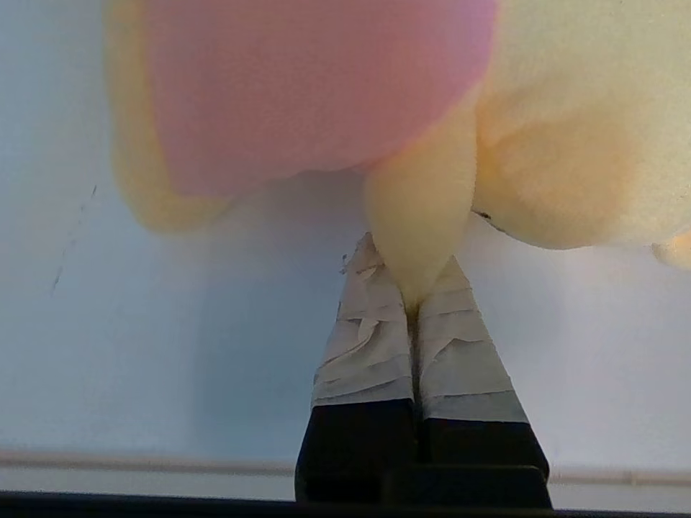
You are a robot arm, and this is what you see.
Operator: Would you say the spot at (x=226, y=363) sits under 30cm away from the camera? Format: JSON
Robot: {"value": true}
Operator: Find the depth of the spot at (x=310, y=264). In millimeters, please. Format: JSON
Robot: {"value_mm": 158}
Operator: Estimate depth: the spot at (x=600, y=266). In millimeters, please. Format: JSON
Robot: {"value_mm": 170}
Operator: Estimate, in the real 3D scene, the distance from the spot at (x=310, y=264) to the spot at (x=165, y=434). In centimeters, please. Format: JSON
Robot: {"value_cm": 7.1}
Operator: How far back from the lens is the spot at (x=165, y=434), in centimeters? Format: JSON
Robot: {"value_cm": 14.8}
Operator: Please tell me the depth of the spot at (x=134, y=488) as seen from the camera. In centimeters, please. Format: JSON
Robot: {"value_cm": 14.5}
